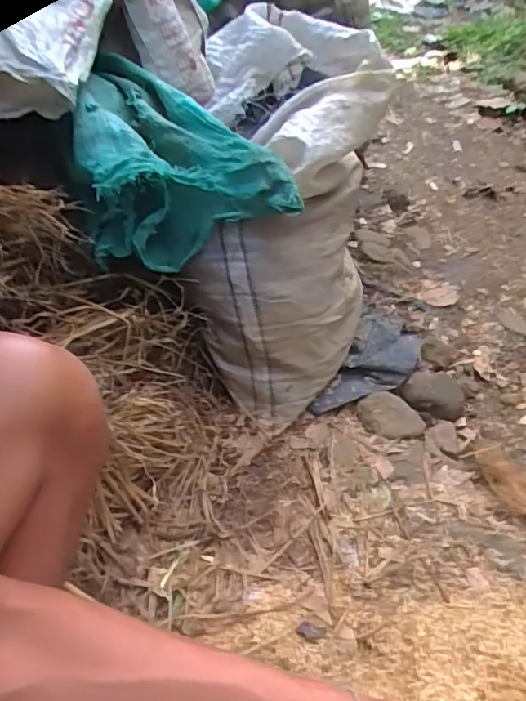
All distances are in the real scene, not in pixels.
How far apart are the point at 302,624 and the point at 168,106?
687 mm

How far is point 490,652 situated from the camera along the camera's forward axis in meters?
0.62

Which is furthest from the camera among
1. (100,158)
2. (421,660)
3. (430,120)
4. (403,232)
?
(430,120)

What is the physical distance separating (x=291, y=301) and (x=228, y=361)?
5.22 inches

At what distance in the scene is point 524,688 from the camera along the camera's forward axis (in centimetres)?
56.0

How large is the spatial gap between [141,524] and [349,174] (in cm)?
58.6

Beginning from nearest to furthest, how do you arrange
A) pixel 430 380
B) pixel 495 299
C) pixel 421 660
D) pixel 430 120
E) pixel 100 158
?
pixel 421 660, pixel 100 158, pixel 430 380, pixel 495 299, pixel 430 120

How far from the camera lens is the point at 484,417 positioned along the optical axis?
2.944ft

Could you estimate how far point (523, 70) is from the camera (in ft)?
5.83

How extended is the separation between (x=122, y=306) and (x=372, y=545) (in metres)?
0.45

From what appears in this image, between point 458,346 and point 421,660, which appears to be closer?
point 421,660

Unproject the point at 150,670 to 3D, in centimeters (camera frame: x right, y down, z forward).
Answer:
(-7.5, 21.3, 37.2)

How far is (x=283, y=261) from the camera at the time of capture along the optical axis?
30.34 inches

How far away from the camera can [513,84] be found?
1791 millimetres

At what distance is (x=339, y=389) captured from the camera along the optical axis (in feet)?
2.90

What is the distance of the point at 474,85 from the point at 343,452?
5.034 ft

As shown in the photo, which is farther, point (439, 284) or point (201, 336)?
point (439, 284)

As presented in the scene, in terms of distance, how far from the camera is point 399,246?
1.21m

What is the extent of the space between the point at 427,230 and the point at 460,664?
0.91m

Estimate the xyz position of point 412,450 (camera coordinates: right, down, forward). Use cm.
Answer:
(22.3, 14.9, 83.2)

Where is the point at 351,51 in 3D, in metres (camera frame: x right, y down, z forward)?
(0.129, -0.437, 0.818)

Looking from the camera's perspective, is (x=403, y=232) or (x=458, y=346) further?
(x=403, y=232)

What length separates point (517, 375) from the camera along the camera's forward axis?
0.96 m
